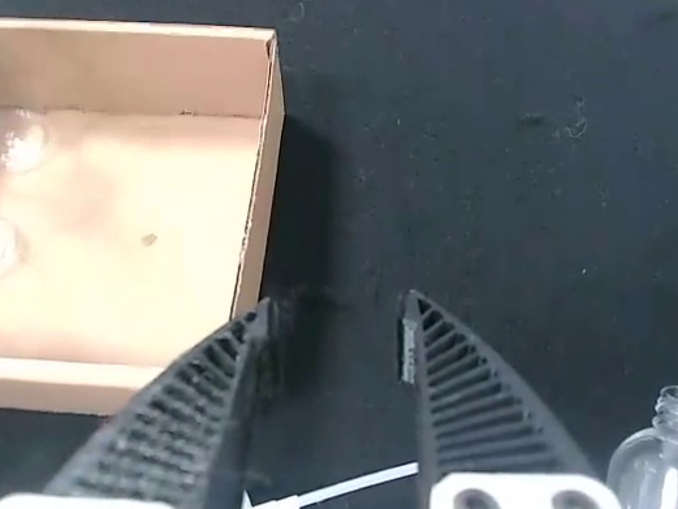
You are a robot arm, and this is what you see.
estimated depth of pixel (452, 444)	3.6 inches
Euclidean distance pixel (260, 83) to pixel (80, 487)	8.3 inches
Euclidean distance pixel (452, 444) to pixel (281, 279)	6.4 inches
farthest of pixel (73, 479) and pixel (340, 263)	Pixel (340, 263)
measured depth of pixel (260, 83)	10.4 inches
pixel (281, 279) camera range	9.8 inches
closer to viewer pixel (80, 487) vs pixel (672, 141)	Pixel (80, 487)
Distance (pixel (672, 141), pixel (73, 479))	11.1 inches
